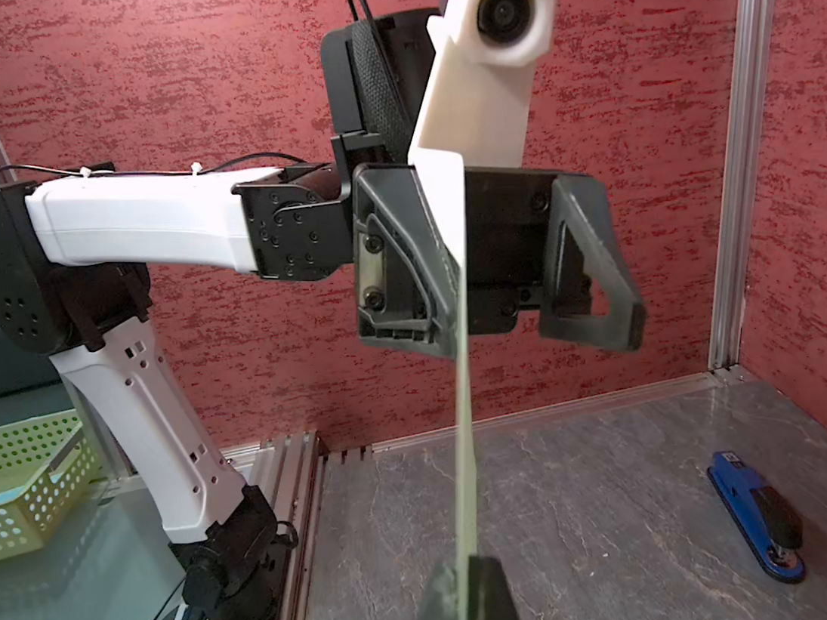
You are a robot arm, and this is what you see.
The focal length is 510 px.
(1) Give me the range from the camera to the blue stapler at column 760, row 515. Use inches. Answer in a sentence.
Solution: The blue stapler at column 760, row 515 sits 21.5 in from the camera.
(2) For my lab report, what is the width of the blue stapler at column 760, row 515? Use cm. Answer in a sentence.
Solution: From the image, the width of the blue stapler at column 760, row 515 is estimated at 6.1 cm.
